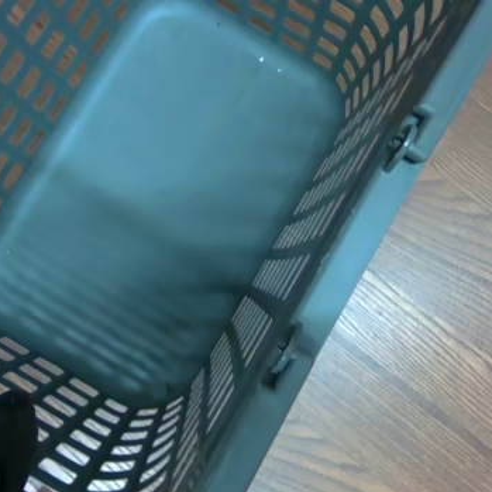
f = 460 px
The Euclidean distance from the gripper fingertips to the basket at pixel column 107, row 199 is 38.3 cm.
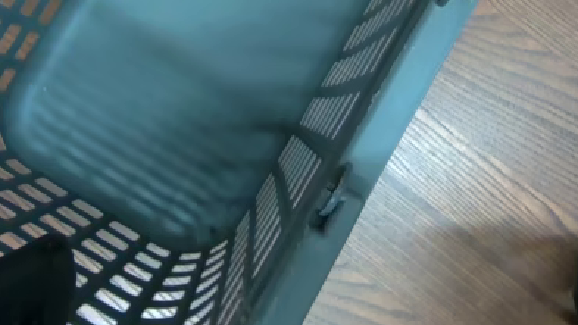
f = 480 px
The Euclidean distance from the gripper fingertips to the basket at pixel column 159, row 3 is 38.9 cm.
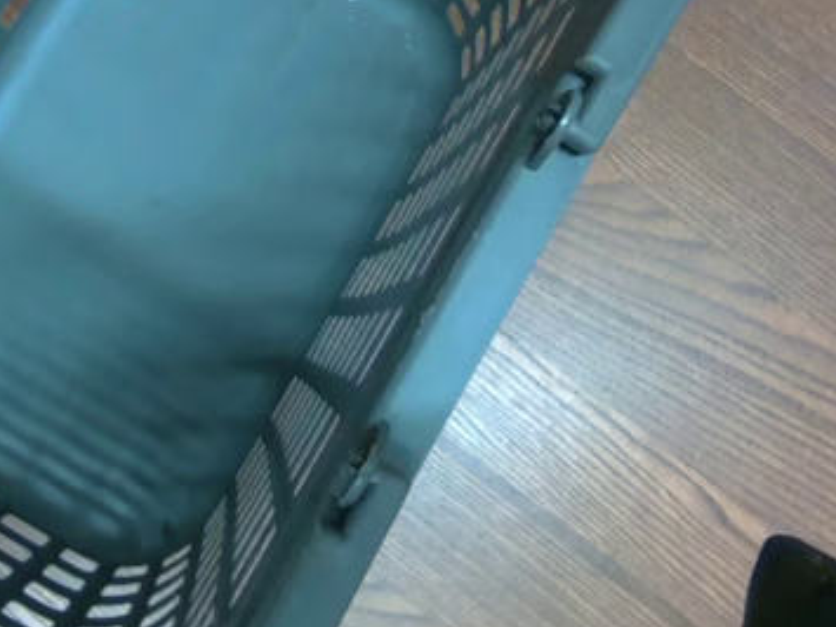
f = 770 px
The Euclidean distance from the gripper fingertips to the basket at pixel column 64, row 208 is 38.4 cm.
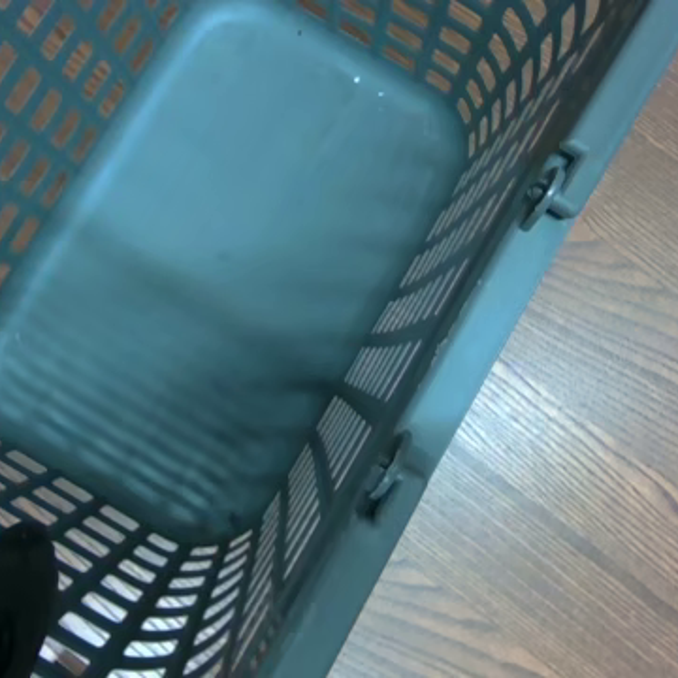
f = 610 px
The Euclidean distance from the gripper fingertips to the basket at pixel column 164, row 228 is 38.9 cm.
